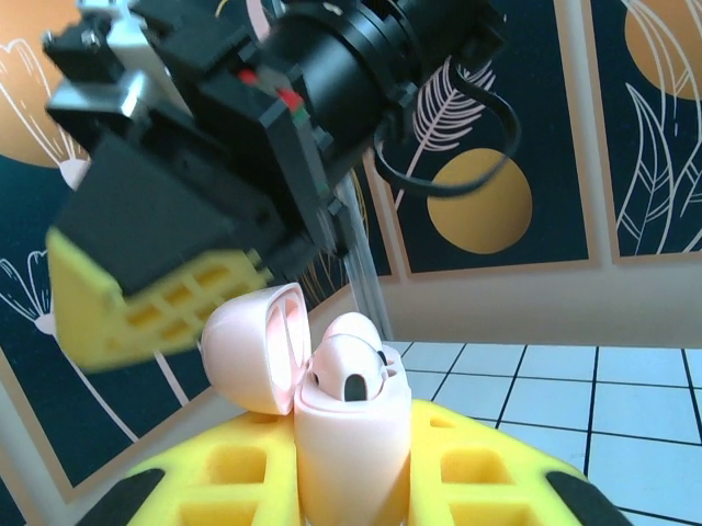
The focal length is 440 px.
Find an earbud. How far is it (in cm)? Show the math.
Position in the image: (347, 367)
Endpoints: (315, 351), (382, 385)
Size in pixels = √((382 - 315)² + (385 - 351)²) = 75 px
Real size ≈ 1.3 cm
Distance = focal length × real size / size in pixels = 440 × 1.3 / 75 = 7.6 cm
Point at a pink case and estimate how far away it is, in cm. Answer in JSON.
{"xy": [354, 444], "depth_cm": 6.4}
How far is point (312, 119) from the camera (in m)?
0.128
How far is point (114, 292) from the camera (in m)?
0.114
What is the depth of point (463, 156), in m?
0.716
